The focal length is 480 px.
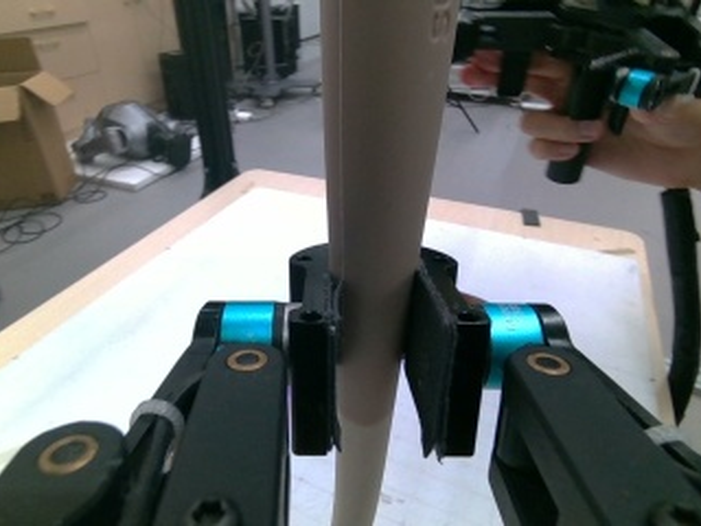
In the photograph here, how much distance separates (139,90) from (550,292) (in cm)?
320.3

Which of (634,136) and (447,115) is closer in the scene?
(634,136)

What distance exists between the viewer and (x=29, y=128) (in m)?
1.868

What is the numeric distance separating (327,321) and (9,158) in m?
2.382

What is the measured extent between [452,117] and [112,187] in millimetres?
2115

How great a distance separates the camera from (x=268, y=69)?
3669 millimetres

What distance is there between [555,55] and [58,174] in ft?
7.554

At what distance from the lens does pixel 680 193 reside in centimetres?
32.7

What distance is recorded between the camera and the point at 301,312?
0.261ft

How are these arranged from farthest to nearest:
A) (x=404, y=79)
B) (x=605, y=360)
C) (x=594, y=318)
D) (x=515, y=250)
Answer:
(x=515, y=250), (x=594, y=318), (x=605, y=360), (x=404, y=79)

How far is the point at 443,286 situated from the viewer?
3.54 inches

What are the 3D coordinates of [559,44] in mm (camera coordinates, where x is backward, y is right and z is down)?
(-282, 121, -127)

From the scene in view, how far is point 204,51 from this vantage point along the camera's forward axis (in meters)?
1.309

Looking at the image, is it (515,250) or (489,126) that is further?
(489,126)

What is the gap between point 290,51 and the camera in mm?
4147

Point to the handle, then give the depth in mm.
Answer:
(373, 220), 81 mm

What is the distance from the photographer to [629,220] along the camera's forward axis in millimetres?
1975

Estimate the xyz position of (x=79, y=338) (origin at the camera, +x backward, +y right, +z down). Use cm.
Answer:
(-42.4, -25.0, 7.0)
